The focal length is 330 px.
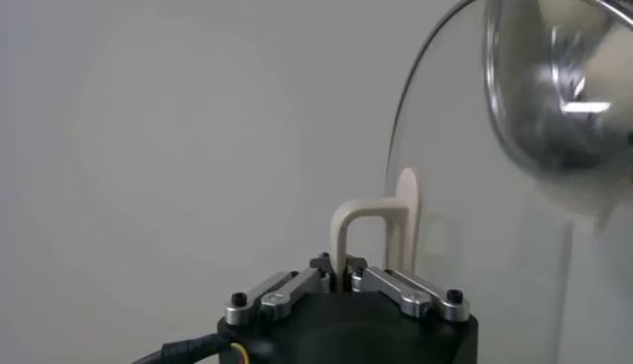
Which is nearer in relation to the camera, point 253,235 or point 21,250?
point 253,235

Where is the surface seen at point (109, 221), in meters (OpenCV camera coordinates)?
(-0.401, 0.065, 0.627)

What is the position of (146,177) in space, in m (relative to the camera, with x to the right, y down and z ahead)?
(-0.314, -0.018, 0.602)

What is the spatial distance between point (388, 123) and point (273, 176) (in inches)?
8.58

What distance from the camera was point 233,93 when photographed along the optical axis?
0.558 meters

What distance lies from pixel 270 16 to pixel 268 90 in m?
0.117

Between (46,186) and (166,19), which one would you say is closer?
(166,19)

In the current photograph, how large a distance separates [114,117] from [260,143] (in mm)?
273

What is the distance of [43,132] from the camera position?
605 millimetres

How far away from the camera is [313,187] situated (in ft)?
1.898

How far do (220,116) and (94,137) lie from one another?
24.6 cm

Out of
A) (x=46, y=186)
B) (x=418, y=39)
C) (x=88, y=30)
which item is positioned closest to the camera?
(x=418, y=39)

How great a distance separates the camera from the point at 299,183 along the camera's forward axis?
57.9 cm

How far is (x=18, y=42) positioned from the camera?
57.9cm

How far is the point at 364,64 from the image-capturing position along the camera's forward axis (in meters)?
0.531

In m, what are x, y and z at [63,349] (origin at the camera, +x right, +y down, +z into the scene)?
(-0.545, 0.349, 0.696)

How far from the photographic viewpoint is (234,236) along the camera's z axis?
609mm

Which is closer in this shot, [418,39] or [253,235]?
[418,39]

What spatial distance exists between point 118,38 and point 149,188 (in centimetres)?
26.5

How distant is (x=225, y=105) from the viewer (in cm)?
56.3

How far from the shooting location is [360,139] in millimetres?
556

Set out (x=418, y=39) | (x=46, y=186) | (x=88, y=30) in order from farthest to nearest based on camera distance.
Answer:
1. (x=46, y=186)
2. (x=88, y=30)
3. (x=418, y=39)

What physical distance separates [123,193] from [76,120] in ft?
0.511
